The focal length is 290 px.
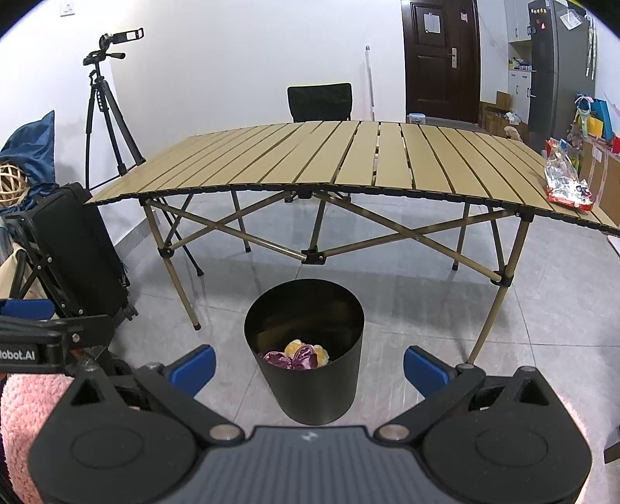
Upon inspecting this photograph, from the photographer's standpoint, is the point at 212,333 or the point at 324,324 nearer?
the point at 324,324

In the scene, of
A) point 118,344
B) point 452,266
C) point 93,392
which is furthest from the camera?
point 452,266

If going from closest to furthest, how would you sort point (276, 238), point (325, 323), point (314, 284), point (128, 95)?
point (314, 284)
point (325, 323)
point (276, 238)
point (128, 95)

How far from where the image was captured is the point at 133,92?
73.58 inches

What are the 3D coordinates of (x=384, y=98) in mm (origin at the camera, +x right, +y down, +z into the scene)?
(499, -1240, 1640)

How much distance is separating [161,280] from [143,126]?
2025 millimetres

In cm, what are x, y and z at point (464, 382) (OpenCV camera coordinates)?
(4.6, 3.1, 7.4)

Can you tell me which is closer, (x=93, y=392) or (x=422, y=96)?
(x=93, y=392)

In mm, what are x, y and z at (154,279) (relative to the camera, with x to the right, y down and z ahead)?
(-670, -4, 1097)

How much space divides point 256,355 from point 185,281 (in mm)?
734

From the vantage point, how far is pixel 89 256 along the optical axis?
704mm

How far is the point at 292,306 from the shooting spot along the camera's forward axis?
62.0 centimetres

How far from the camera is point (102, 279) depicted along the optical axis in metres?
0.770

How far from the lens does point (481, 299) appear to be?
844 mm

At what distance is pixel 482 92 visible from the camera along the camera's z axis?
2.898 metres

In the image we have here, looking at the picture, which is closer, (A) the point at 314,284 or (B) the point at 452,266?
(A) the point at 314,284

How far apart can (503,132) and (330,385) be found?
3656 mm

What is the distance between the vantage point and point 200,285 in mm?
1035

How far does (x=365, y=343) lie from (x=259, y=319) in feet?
1.122

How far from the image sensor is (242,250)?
118.5cm

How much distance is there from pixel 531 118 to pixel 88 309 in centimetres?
373.1

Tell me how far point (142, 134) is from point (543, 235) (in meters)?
3.229

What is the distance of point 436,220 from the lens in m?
1.235
